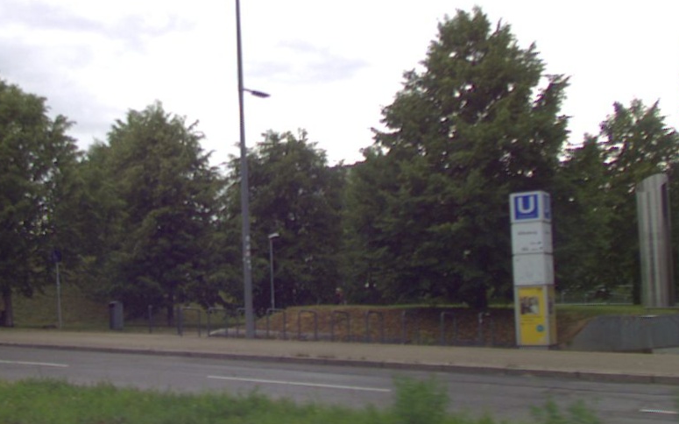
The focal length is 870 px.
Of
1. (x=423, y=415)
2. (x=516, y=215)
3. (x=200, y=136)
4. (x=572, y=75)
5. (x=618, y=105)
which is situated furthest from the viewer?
(x=618, y=105)

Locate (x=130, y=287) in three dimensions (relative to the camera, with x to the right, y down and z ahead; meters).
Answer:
(-7.96, 2.81, 32.56)

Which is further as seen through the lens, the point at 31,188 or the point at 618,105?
the point at 618,105

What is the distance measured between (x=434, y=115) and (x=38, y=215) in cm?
1231

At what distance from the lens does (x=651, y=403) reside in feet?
36.6

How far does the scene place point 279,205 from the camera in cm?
3984

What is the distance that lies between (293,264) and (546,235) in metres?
17.9

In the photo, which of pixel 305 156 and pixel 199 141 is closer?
pixel 199 141

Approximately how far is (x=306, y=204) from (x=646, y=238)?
14234mm

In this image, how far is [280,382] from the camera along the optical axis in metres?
13.1

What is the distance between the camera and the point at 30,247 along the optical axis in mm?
27306

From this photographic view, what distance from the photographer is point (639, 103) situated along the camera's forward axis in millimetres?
40852

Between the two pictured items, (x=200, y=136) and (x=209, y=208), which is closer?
(x=209, y=208)

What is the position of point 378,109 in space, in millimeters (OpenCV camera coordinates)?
(1070, -2881, 26432)

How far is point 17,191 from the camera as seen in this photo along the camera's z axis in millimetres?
26076

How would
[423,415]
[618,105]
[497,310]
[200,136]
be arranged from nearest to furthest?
[423,415]
[497,310]
[200,136]
[618,105]

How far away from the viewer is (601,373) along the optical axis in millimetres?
13805

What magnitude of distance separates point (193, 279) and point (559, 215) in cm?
1444

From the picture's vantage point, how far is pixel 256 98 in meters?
22.1

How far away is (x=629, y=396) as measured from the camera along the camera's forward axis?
11794 mm

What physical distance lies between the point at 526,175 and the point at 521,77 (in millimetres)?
2777

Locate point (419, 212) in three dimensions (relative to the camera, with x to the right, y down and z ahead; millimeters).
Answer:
(2008, 32, 23640)

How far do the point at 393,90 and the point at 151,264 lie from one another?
12386mm
